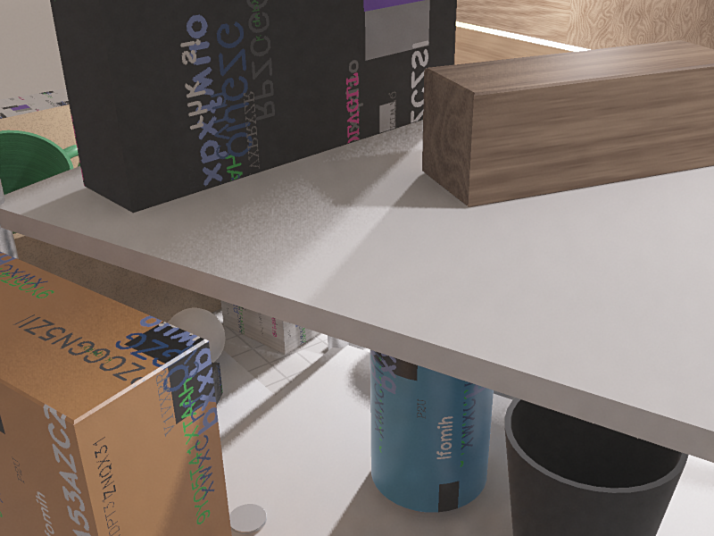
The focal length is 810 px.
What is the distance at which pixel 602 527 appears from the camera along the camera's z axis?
0.365m

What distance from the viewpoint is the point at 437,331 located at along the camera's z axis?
249mm

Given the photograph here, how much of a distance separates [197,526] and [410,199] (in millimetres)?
155

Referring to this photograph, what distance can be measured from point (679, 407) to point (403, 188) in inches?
6.74

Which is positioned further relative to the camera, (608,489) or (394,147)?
(394,147)

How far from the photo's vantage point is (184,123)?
337 mm

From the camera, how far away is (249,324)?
66.6 centimetres

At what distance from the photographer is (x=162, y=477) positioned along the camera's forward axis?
26.9 cm

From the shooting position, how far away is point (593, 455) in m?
0.438

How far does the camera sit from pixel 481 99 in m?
0.313

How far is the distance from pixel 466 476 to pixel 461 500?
0.018 m

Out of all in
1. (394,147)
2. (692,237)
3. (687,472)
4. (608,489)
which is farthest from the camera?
(687,472)

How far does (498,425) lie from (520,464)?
0.576 ft

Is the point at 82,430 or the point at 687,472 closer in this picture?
the point at 82,430

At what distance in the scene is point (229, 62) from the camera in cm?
34.3

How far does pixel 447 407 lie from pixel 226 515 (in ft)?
0.545

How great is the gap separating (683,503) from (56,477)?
0.377 meters

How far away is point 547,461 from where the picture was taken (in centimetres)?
43.9

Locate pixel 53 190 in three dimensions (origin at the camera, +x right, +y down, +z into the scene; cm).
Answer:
(-13.5, -3.4, 35.9)

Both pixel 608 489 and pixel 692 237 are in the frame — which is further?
pixel 608 489

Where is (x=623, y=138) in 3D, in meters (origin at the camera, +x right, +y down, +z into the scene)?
(0.114, -0.056, 0.346)

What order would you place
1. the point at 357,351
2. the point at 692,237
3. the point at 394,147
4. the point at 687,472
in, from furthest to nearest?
1. the point at 357,351
2. the point at 687,472
3. the point at 394,147
4. the point at 692,237

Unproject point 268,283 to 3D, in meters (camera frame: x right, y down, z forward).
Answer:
(-0.031, 0.005, 0.279)
